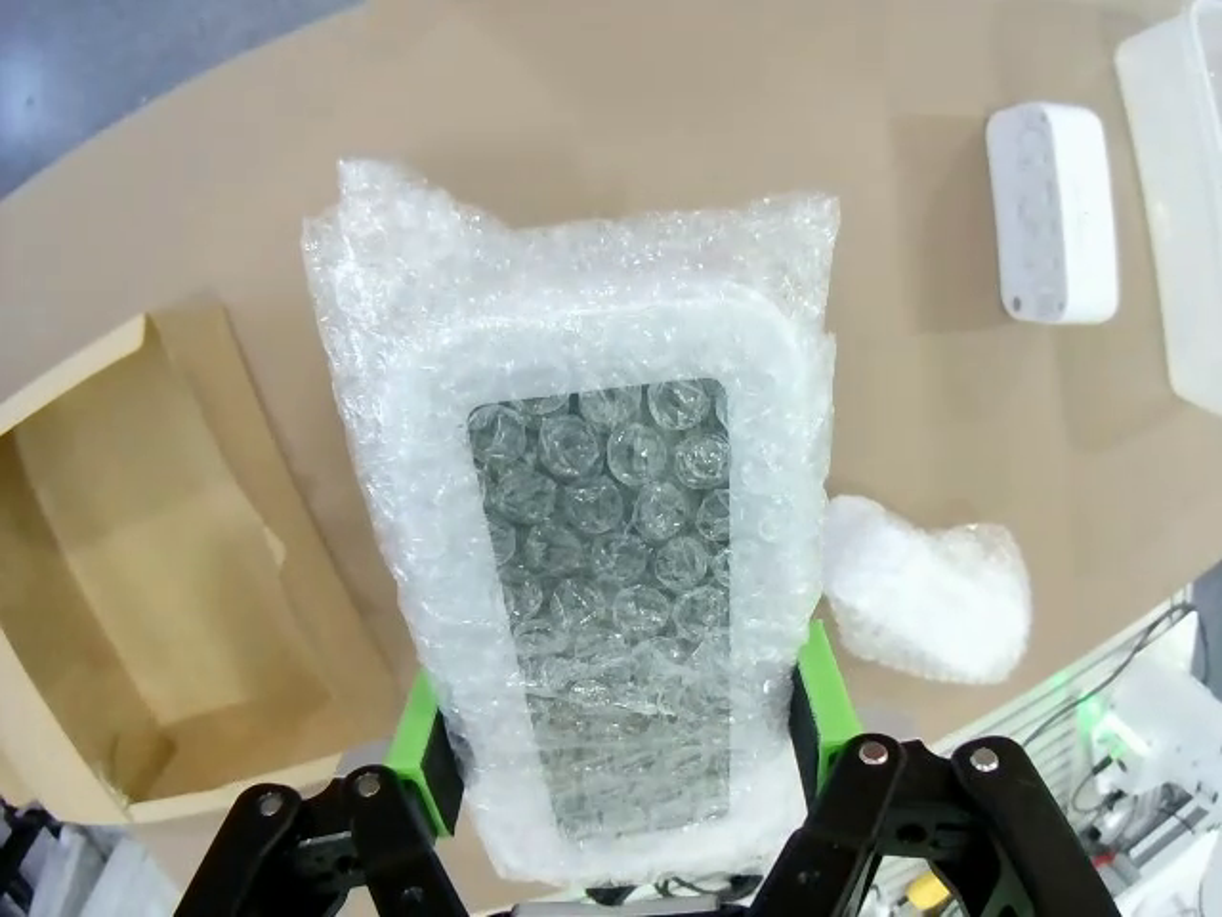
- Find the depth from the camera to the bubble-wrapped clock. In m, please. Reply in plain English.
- It's 0.101 meters away.
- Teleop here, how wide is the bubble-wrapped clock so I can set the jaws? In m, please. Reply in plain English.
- Looks like 0.074 meters.
